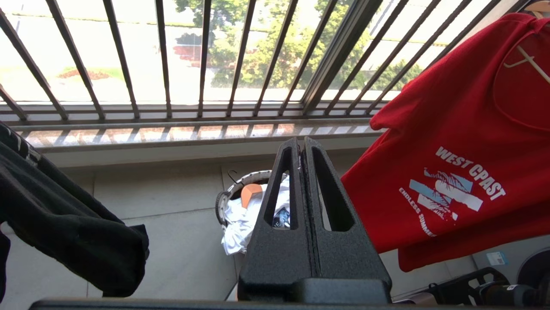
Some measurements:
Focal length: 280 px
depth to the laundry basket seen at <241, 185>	1.16 m
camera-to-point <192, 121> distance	1.24 m
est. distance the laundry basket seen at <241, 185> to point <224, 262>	0.38 m
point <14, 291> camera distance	1.06 m
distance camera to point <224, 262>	1.27 m
